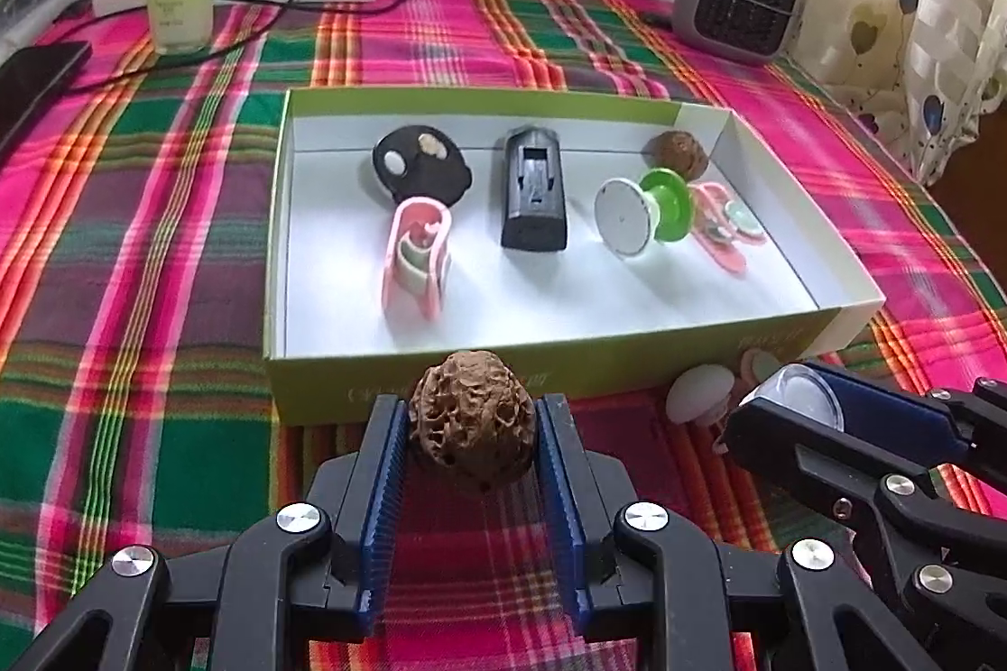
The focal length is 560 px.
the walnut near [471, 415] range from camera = 10.3 cm.
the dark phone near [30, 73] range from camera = 26.2 cm.
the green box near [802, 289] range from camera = 23.6 cm.
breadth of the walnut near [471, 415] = 2.4 cm.
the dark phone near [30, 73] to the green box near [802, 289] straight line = 47.0 cm.
